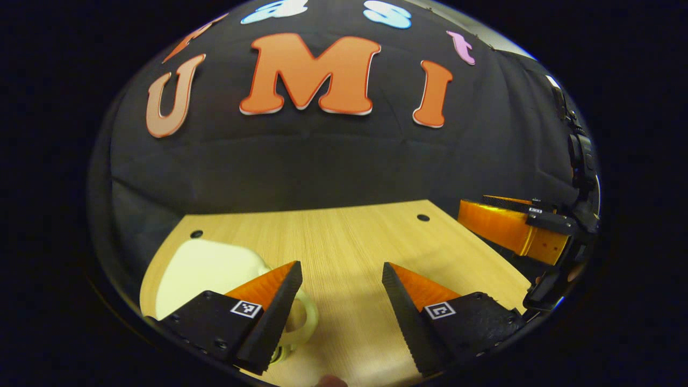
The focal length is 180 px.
viewer distance to pixel (482, 133): 34.8 cm.
